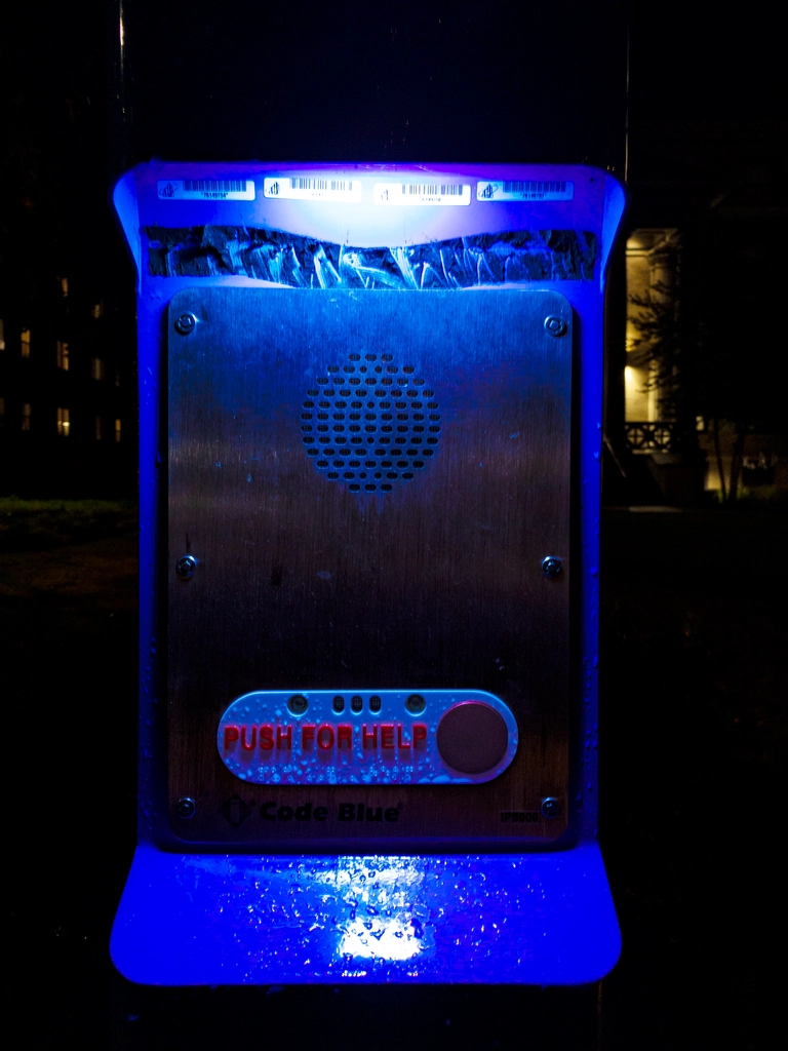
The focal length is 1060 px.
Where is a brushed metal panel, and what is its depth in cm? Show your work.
Location: (366, 548)
Edge pixels: (366, 846), (370, 296)
Size in pixels = √((370 - 366)² + (846 - 296)²) = 550 px
Real size ≈ 28.9 cm
Distance = focal length · real size / size in pixels = 1060 · 28.9 / 550 = 55.7 cm
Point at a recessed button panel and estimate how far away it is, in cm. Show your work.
Location: (367, 738)
Edge pixels: (217, 738), (515, 736)
Size in pixels = √((515 - 217)² + (738 - 736)²) = 298 px
Real size ≈ 15.7 cm
Distance = focal length · real size / size in pixels = 1060 · 15.7 / 298 = 55.8 cm
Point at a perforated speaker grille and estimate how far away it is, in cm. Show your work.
Location: (369, 424)
Edge pixels: (301, 423), (439, 424)
Size in pixels = √((439 - 301)² + (424 - 423)²) = 138 px
Real size ≈ 7.3 cm
Distance = focal length · real size / size in pixels = 1060 · 7.3 / 138 = 56.1 cm
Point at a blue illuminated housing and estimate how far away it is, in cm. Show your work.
Location: (421, 887)
Edge pixels: (363, 981), (369, 168)
Size in pixels = √((369 - 363)² + (981 - 168)²) = 813 px
Real size ≈ 43.0 cm
Distance = focal length · real size / size in pixels = 1060 · 43.0 / 813 = 56.1 cm
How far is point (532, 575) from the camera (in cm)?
56.1
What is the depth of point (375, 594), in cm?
55.7
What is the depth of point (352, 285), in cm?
56.5
